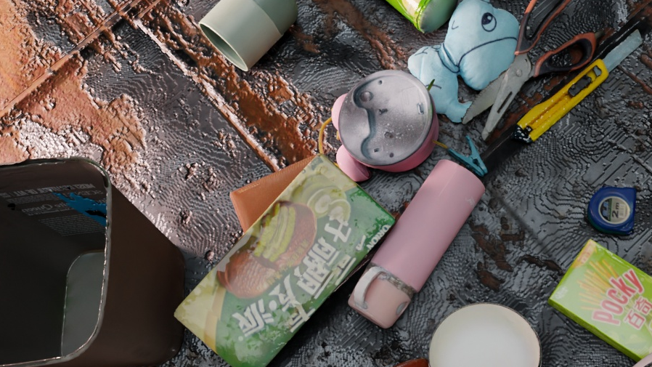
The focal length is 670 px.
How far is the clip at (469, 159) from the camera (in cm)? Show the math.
Edges: (465, 137), (487, 172)
True span across the line of sight ≈ 5.0 cm
Apparent span = √((487 - 465)² + (172 - 137)²) = 41 px
Depth = focal length × true span / apparent span = 670 × 5.0 / 41 = 81.7 cm
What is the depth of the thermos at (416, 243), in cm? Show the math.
Edges: (465, 167), (366, 318)
True span across the line of sight ≈ 20.3 cm
Apparent span = √((465 - 366)² + (318 - 167)²) = 181 px
Depth = focal length × true span / apparent span = 670 × 20.3 / 181 = 75.1 cm
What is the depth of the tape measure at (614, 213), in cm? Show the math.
Edges: (586, 211), (635, 211)
True span across the line of sight ≈ 5.6 cm
Apparent span = 635 - 586 = 49 px
Depth = focal length × true span / apparent span = 670 × 5.6 / 49 = 76.6 cm
